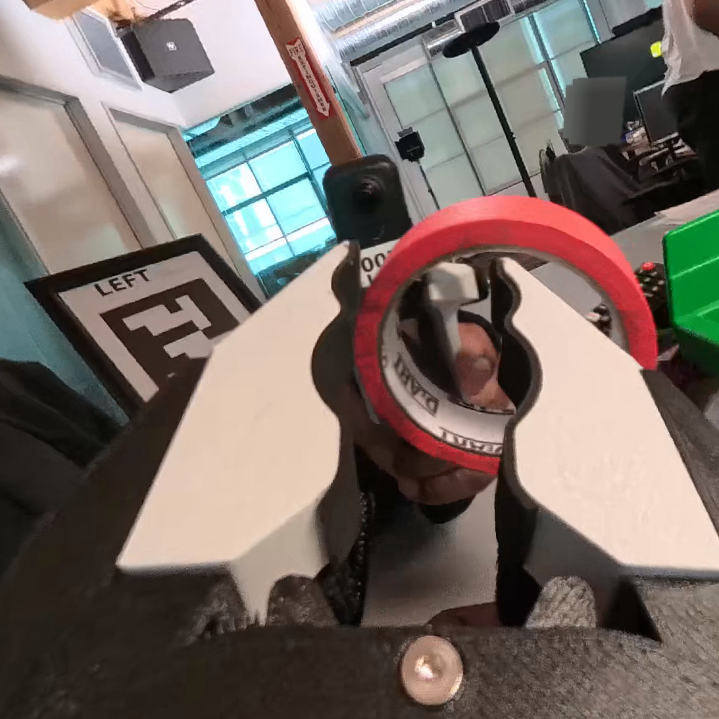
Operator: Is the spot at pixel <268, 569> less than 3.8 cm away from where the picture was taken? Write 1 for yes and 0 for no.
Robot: 0
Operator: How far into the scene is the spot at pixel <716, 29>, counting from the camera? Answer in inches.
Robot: I'd estimate 71.3 in.
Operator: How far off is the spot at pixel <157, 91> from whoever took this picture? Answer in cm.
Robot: 411.0 cm or so.
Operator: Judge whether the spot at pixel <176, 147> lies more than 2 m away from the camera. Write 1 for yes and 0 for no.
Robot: 1
